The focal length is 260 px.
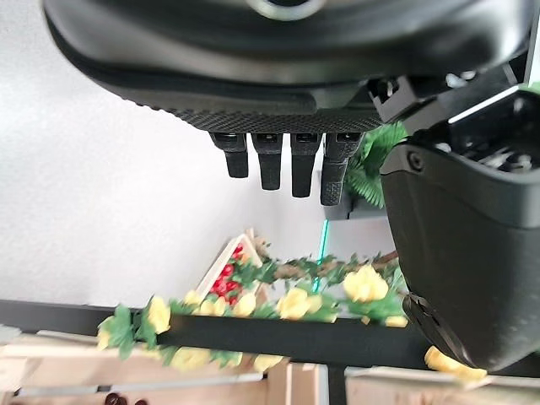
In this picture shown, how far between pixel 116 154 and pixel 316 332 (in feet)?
2.807

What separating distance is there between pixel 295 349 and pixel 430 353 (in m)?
0.096

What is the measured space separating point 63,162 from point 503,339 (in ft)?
2.868

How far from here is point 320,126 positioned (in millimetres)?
88

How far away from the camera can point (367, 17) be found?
0.040 metres

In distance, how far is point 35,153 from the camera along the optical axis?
605 mm

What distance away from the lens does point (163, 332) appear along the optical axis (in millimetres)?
247

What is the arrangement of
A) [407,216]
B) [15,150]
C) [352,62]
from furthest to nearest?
[15,150] → [407,216] → [352,62]

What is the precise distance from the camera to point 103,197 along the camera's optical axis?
75.3cm

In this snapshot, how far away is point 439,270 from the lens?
0.221 ft

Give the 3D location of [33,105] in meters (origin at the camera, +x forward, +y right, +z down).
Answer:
(0.605, -0.594, -0.254)

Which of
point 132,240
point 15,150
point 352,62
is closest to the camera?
point 352,62

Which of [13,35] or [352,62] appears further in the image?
[13,35]

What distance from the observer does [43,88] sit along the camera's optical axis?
0.626 meters

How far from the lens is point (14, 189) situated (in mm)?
560

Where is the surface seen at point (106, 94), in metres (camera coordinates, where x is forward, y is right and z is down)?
(0.786, -0.537, -0.360)

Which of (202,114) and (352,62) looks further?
(202,114)

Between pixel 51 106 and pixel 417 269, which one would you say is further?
pixel 51 106

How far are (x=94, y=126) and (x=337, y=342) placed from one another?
0.874 m

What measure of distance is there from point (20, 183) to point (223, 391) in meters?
0.627

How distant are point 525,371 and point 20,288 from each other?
2.687ft

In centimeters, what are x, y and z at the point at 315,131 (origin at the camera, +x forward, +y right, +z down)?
(9.3, 1.2, -2.9)

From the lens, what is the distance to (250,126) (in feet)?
0.290
